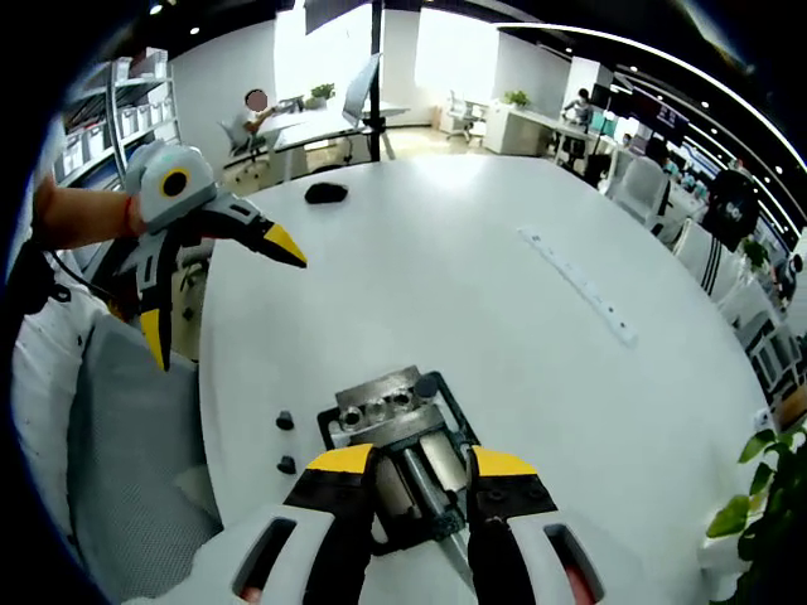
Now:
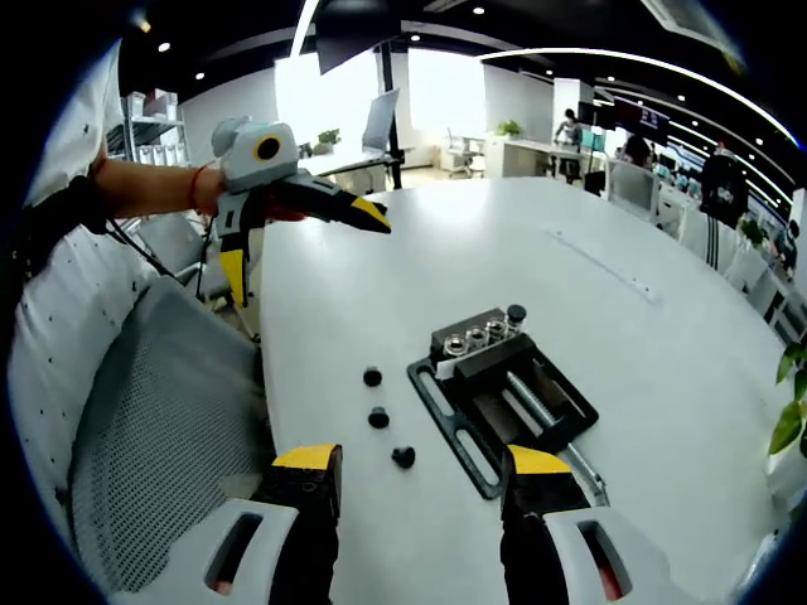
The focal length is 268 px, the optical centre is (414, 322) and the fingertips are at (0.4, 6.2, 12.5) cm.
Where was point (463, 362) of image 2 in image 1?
[358, 436]
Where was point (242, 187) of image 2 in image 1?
[159, 226]
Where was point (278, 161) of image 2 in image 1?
[188, 194]
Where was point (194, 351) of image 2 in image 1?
[139, 382]
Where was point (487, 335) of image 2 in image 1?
[388, 409]
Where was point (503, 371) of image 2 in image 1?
[402, 448]
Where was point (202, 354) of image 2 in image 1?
[146, 385]
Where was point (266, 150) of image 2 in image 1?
[173, 186]
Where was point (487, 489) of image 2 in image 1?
[380, 548]
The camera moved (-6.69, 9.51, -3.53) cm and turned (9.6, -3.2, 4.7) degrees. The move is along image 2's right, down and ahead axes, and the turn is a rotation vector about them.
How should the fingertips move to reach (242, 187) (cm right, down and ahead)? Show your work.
In image 1: (159, 226)
Lens distortion: too large to triangulate
Depth by eye: about 19.4 cm
Right of the camera: about -16.6 cm
Down from the camera: about -13.0 cm
From the fingertips = (right, down, depth) - fingertips = (-16.6, -13.0, 19.4) - (0.4, 6.2, 12.5) = (-17.0, -19.2, 6.9) cm
Would the fingertips close on that exact spot? no
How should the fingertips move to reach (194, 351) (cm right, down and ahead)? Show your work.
In image 1: (139, 382)
Lens distortion: too large to triangulate
Depth by eye: about 21.5 cm
Right of the camera: about -23.6 cm
Down from the camera: about 3.1 cm
From the fingertips = (right, down, depth) - fingertips = (-23.6, 3.1, 21.5) - (0.4, 6.2, 12.5) = (-24.0, -3.1, 9.0) cm
Would the fingertips close on that exact spot? no
